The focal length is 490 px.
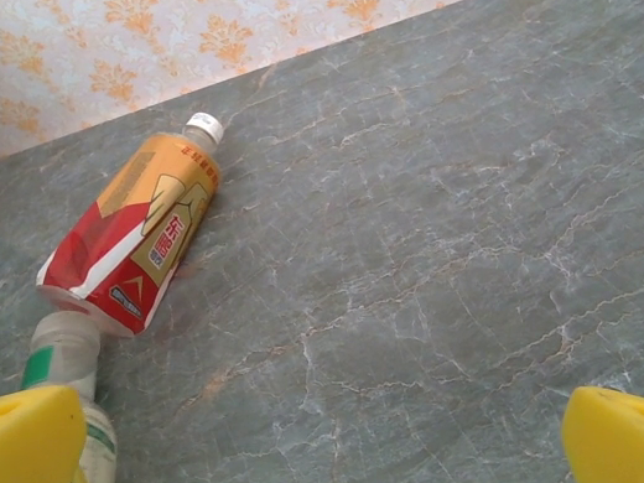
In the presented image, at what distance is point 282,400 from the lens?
0.886 ft

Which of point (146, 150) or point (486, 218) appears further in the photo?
point (146, 150)

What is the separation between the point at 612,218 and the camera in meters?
0.263

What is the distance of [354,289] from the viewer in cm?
29.7

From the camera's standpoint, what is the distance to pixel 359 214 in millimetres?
330

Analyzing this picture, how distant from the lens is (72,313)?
0.324m

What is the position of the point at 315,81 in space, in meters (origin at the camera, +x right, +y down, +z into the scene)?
(-0.007, -0.151, 0.451)

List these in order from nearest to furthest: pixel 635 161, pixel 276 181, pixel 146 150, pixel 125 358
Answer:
1. pixel 635 161
2. pixel 125 358
3. pixel 146 150
4. pixel 276 181

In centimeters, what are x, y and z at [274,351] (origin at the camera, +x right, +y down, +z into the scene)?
(-2.9, 6.5, 29.1)

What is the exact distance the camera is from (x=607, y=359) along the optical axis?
8.77 inches

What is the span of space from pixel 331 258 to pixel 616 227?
0.164m

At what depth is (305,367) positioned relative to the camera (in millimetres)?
277

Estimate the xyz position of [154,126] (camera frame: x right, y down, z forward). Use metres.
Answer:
(-0.178, -0.122, 0.509)

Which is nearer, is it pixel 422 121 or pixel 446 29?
pixel 422 121

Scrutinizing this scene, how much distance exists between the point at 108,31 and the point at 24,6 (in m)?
0.080

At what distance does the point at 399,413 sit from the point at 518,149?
7.31 inches

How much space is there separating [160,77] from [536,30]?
14.90 inches

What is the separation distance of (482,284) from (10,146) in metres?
0.611

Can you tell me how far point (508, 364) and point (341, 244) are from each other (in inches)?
5.06

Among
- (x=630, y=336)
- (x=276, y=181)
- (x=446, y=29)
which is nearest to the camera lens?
(x=630, y=336)

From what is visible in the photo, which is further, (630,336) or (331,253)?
(331,253)

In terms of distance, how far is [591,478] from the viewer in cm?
8.6

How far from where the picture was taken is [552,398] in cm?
22.2
